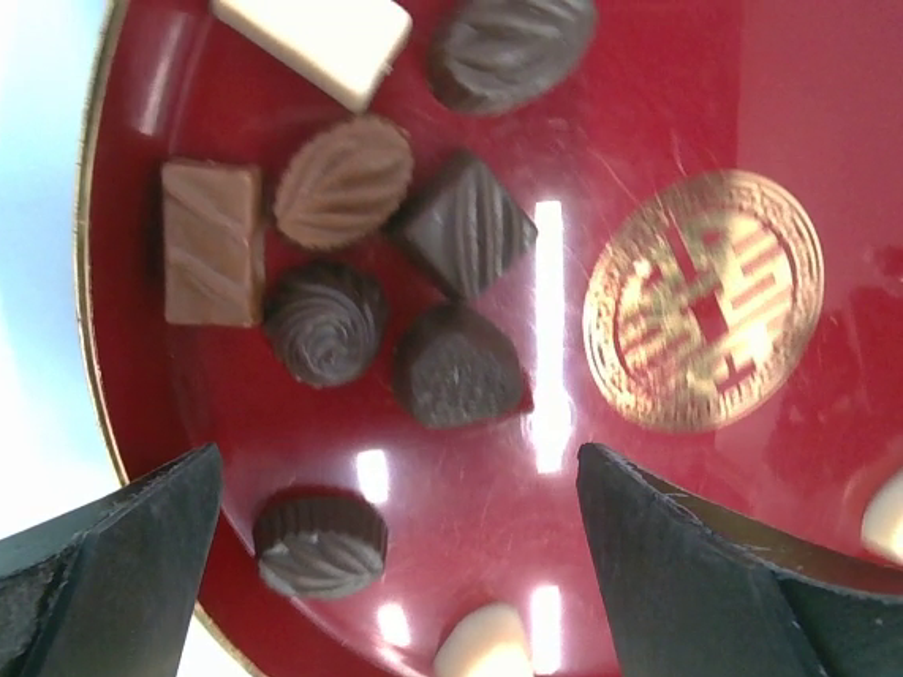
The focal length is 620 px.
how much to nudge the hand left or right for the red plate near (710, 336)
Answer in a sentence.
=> Taken left-right from the claw, the red plate is located 8.6cm to the right.
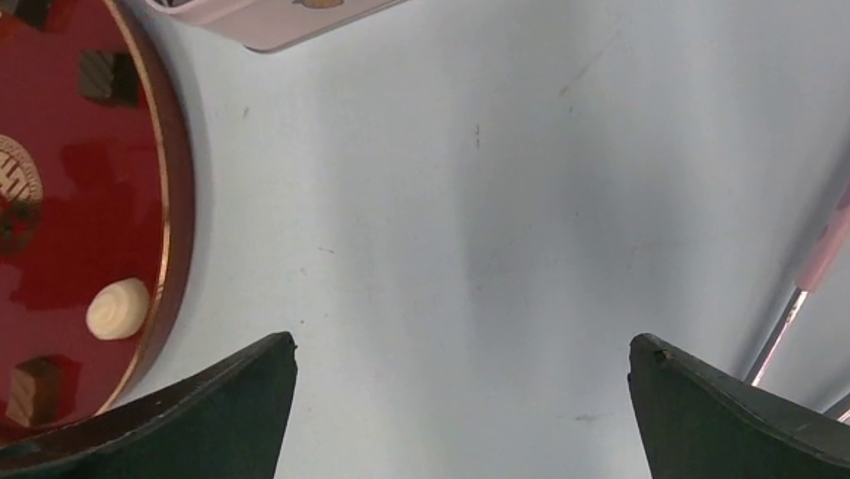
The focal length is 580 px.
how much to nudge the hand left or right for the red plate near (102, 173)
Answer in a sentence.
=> Taken left-right from the claw, the red plate is located 19.5cm to the left.
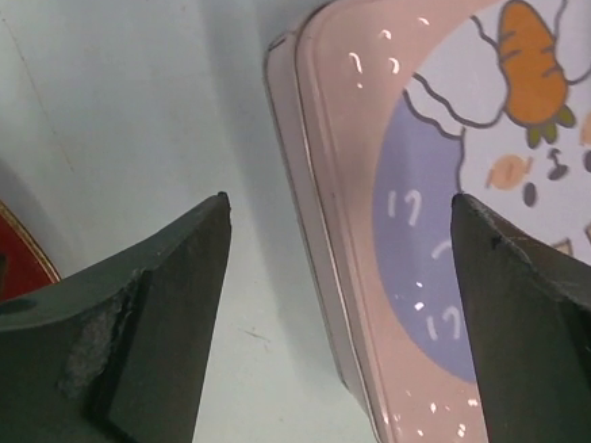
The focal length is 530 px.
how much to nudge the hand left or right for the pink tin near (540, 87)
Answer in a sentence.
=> Taken left-right from the claw, the pink tin is located 7.6cm to the right.
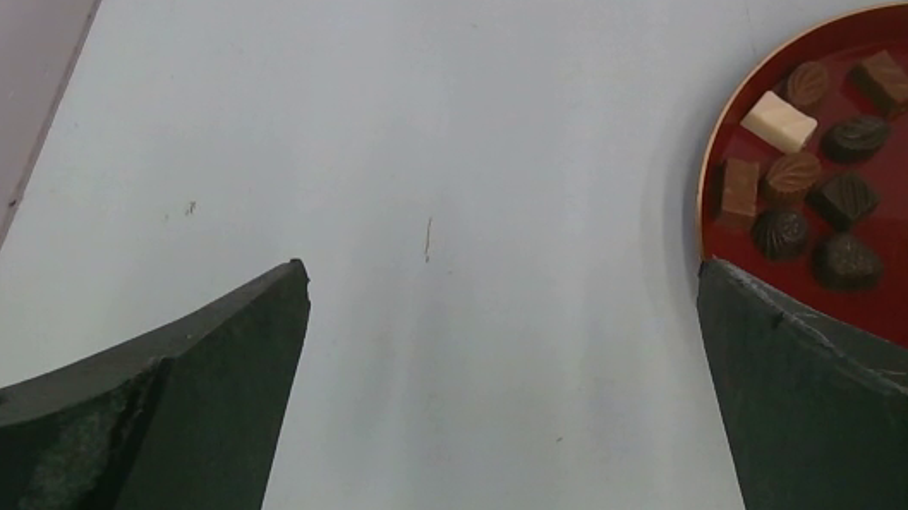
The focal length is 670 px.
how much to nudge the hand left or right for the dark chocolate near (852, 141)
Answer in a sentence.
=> Taken left-right from the claw, the dark chocolate near (852, 141) is located 18.9cm to the right.
